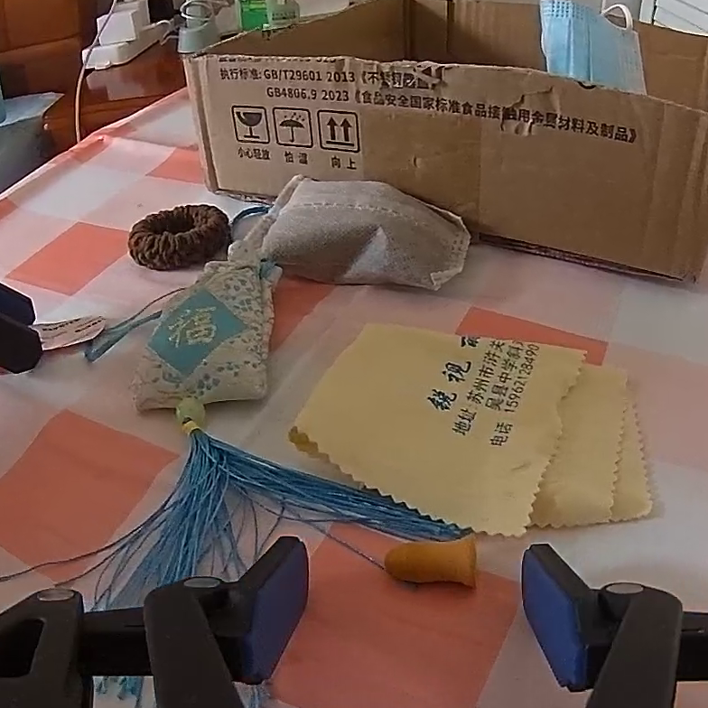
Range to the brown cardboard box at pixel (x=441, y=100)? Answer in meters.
0.256m
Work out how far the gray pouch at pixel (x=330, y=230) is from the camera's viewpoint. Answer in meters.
0.262m
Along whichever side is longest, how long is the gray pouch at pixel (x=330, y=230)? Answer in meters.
0.091m
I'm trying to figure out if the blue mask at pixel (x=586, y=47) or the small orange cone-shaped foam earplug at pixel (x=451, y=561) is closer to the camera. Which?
the small orange cone-shaped foam earplug
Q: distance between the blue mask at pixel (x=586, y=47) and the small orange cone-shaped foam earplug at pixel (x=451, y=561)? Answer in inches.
10.6in
